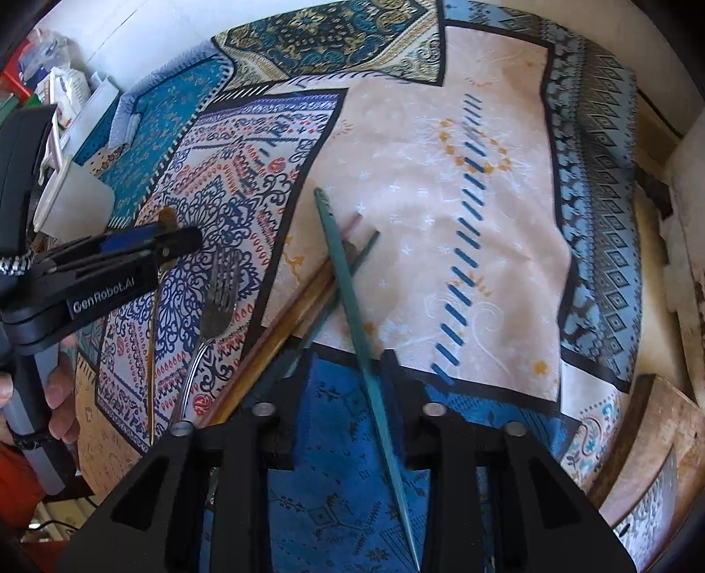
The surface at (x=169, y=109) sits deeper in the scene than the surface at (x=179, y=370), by 4 inches.
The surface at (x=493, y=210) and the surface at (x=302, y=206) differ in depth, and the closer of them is the surface at (x=493, y=210).
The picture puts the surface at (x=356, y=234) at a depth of 6 inches.
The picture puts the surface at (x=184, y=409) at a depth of 6 inches.
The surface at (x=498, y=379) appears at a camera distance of 4 inches.
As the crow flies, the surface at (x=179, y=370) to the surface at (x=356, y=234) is 6 inches.
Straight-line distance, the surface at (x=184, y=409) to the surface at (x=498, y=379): 7 inches.
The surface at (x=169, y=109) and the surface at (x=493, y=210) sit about 16 inches from each other.
